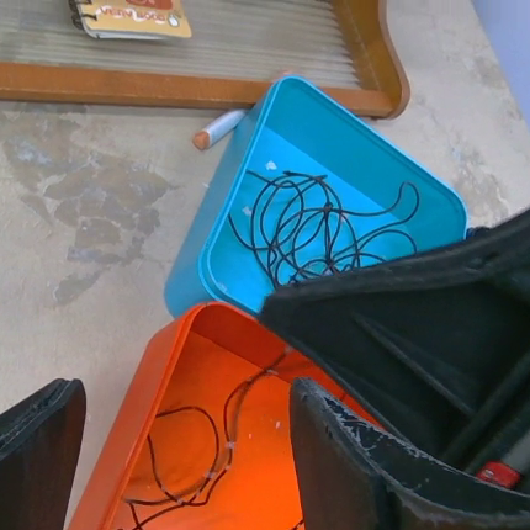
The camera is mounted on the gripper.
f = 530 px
the orange tray located at (213, 348) fingertip range (cm): 19.1
claw tip to the blue tray located at (301, 134) distance (cm): 31.7
